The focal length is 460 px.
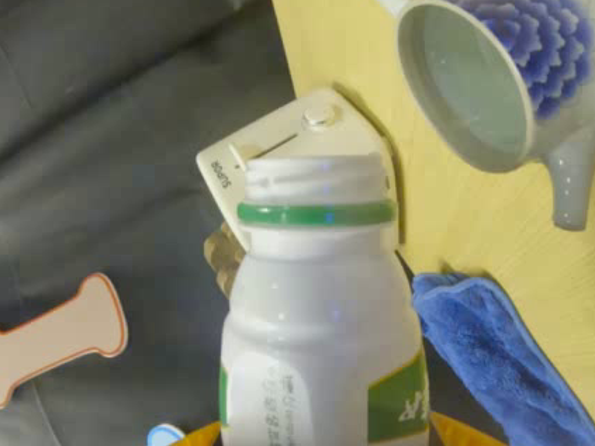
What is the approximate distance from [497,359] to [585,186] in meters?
0.295

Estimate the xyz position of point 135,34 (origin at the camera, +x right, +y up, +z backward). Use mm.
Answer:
(-224, 294, -540)

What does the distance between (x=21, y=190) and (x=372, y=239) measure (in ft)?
2.389

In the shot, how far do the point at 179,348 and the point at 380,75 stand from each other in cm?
44.7

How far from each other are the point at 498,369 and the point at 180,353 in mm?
390

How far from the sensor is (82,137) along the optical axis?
62.9 cm

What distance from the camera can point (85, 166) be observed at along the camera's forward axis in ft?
2.123

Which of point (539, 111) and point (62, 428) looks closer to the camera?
point (539, 111)

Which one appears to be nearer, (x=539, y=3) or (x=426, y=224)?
(x=539, y=3)

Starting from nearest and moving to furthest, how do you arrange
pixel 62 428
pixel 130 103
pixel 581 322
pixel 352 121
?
pixel 581 322
pixel 352 121
pixel 62 428
pixel 130 103

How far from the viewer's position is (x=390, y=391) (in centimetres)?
9.6

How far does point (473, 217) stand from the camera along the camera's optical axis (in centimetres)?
33.1

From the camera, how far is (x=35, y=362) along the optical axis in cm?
57.2

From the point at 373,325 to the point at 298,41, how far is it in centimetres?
42.7

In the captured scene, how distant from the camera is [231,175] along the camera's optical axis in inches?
15.16

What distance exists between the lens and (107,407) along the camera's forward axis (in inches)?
20.86

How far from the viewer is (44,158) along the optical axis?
0.629m

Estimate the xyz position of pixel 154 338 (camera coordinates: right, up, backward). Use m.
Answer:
(-0.194, -0.175, -0.565)

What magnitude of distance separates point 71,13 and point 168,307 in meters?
0.477

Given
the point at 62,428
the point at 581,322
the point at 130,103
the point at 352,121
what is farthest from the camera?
the point at 130,103

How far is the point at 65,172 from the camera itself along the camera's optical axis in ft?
2.119

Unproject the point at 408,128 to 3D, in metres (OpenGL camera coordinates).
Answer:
(0.088, 0.085, -0.342)

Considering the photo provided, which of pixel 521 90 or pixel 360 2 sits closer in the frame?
pixel 521 90
